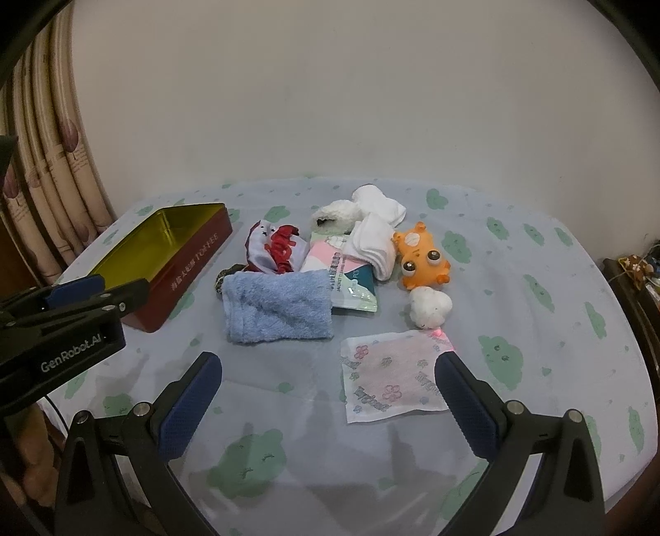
<question>In this picture, how far from the camera is point (256, 148)? In mm, please.</question>
<answer>502</answer>
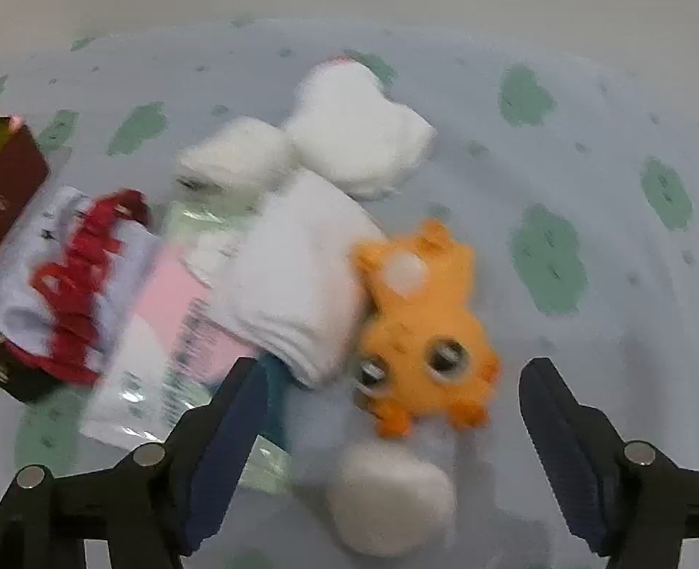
<question>In this picture, how far from the camera is point (146, 204)? In mm, please.</question>
<answer>234</answer>
